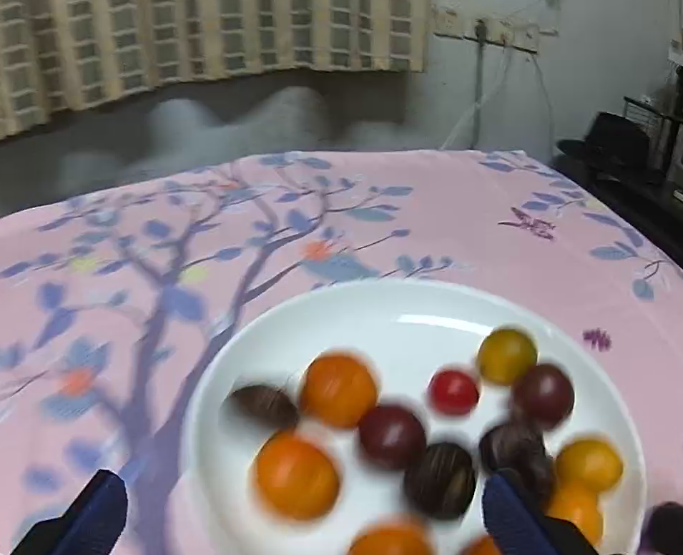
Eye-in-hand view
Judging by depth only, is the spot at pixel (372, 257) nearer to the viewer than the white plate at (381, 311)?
no

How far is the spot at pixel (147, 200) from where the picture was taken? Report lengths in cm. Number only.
48.2

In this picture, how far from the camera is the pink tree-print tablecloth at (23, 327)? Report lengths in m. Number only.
0.297

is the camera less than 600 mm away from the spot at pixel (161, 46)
no

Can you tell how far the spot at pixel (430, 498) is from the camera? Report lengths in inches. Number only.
6.9

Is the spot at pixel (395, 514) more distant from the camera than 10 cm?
yes

